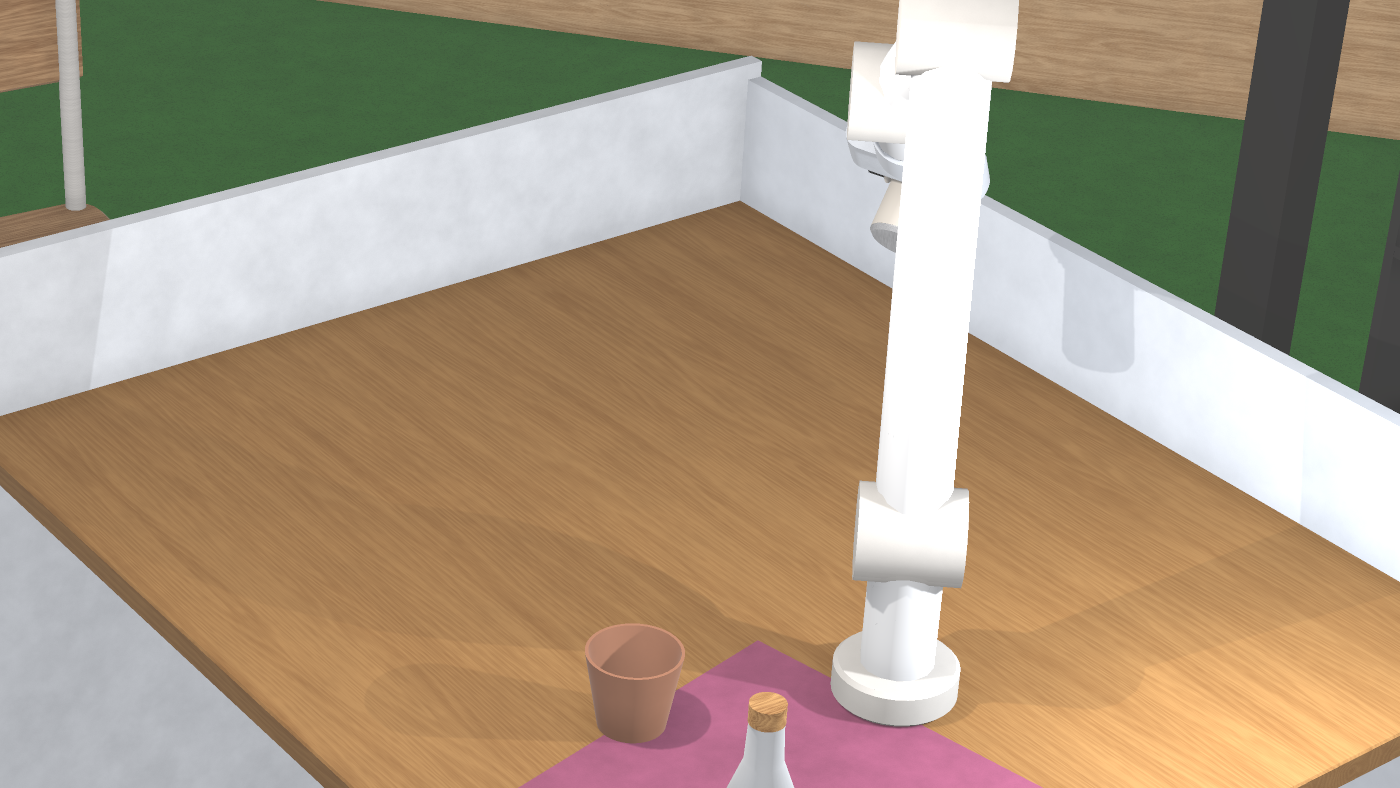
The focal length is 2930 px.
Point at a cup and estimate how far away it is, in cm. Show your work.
Pixel: (633, 679)
Opposite edges: (635, 624), (635, 742)
Size in pixels = 742 - 624 = 118 px
Real size ≈ 10.7 cm
Depth = focal length * real size / size in pixels = 2930 * 10.7 / 118 = 265.7 cm
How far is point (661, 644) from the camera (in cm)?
260.8
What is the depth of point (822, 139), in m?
3.426
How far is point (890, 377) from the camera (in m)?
2.537
